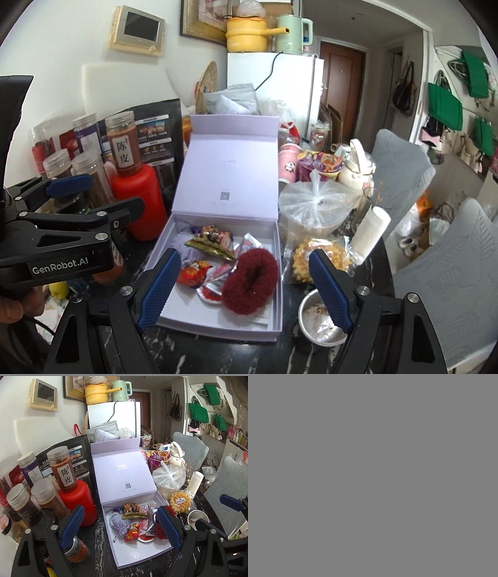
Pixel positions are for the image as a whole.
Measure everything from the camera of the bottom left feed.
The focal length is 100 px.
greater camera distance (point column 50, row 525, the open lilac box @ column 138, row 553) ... the open lilac box @ column 138, row 553
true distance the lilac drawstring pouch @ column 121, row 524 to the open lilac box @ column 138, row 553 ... 4.3 in
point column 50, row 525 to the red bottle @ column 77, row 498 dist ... 4.8 in
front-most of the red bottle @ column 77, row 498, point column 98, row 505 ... the red bottle @ column 77, row 498
